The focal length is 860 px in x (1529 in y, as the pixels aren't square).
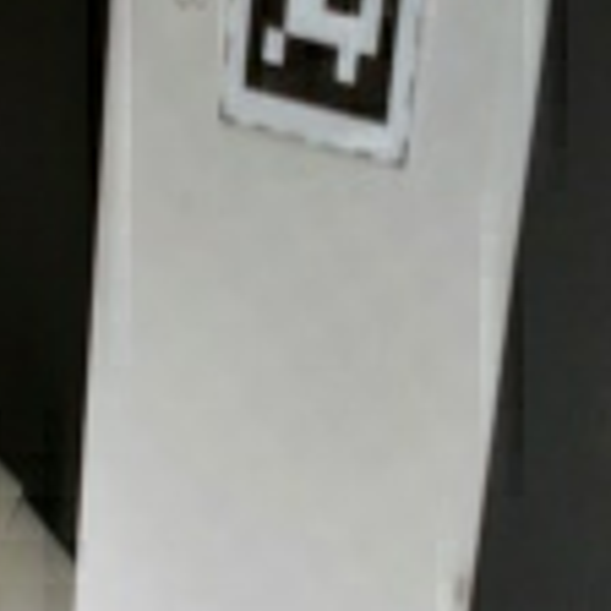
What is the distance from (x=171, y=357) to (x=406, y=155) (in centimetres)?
3.7

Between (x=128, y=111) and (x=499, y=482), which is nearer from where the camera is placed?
(x=128, y=111)

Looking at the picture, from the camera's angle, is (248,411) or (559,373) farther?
(559,373)

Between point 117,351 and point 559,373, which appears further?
point 559,373

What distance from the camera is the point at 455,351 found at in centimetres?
12.5

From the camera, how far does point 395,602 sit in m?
0.128

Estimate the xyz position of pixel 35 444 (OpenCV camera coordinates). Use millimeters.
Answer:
(-49, 14, 154)

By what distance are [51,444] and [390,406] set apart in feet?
0.215

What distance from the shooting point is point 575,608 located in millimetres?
163

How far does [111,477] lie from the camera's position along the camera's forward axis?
0.124 metres

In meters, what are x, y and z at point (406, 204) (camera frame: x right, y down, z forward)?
(0.014, -0.008, 0.122)

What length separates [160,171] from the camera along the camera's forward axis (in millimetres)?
119

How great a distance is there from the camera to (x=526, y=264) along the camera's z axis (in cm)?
15.5

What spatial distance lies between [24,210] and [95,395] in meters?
0.037

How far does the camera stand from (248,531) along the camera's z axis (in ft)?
0.414

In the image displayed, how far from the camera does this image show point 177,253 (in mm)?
121

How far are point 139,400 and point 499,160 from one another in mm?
54

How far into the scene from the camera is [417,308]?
0.124 metres

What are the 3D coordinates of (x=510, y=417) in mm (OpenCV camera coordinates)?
(36, 11, 158)

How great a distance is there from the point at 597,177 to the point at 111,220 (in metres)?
0.084

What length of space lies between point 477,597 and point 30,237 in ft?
0.293
